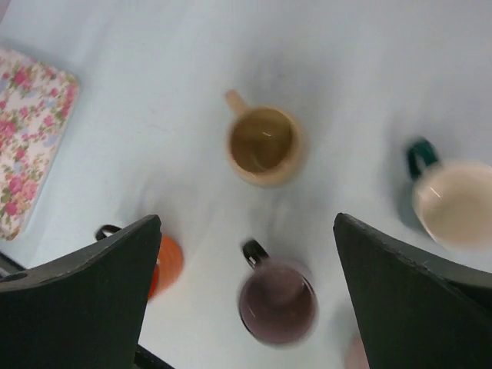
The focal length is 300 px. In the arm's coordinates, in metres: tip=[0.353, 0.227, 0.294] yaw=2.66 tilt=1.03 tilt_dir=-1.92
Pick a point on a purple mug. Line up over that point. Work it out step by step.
Purple mug: pixel (278, 307)
Going straight down, the gripper lands at: (291, 223)
Error right in the picture ≈ -0.019 m
Error up in the picture ≈ -0.113 m
Picture right, in the arm's axes = (cos(yaw), sin(yaw)) = (cos(2.66), sin(2.66)) = (-0.886, 0.463)
Picture up, in the arm's axes = (-sin(yaw), cos(yaw)) = (-0.463, -0.886)
Move = error right × picture right + error up × picture up = -0.019 × (-0.886, 0.463) + (-0.113) × (-0.463, -0.886) = (0.069, 0.091) m
Goal = tip + move = (0.353, 0.227) + (0.069, 0.091) = (0.422, 0.318) m
Distance to move = √(0.069² + 0.091²) = 0.114 m
Lined up before the move (within 0.02 m)? 0.114 ≥ 0.02, so no
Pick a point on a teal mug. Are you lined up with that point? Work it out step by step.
Teal mug: pixel (453, 201)
Going straight down, the gripper lands at: (291, 223)
Error right in the picture ≈ 0.180 m
Error up in the picture ≈ 0.022 m
Picture right, in the arm's axes = (cos(yaw), sin(yaw)) = (cos(2.66), sin(2.66)) = (-0.886, 0.463)
Picture up, in the arm's axes = (-sin(yaw), cos(yaw)) = (-0.463, -0.886)
Move = error right × picture right + error up × picture up = 0.180 × (-0.886, 0.463) + 0.022 × (-0.463, -0.886) = (-0.170, 0.064) m
Goal = tip + move = (0.353, 0.227) + (-0.170, 0.064) = (0.183, 0.291) m
Distance to move = √((-0.170)² + 0.064²) = 0.182 m
Lined up (within 0.02 m)? 0.182 ≥ 0.02, so no
